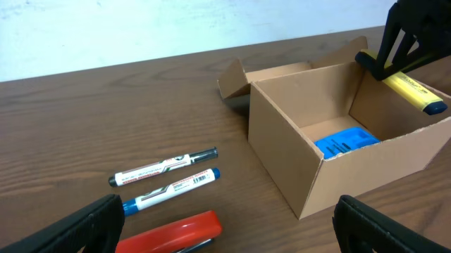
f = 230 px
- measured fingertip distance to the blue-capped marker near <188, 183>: 18 centimeters
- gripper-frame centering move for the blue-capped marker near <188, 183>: left 5 centimeters, then down 11 centimeters
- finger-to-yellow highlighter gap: 27 centimeters
